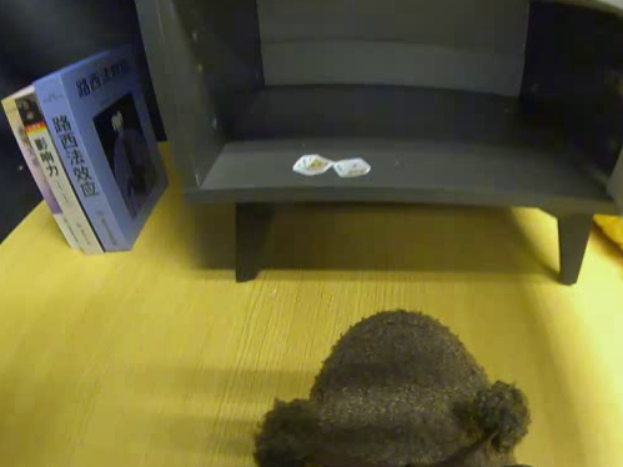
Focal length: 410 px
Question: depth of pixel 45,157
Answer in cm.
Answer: 35.9 cm.

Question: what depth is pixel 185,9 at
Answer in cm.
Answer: 24.0 cm.

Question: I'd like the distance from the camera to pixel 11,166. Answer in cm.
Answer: 71.0 cm.

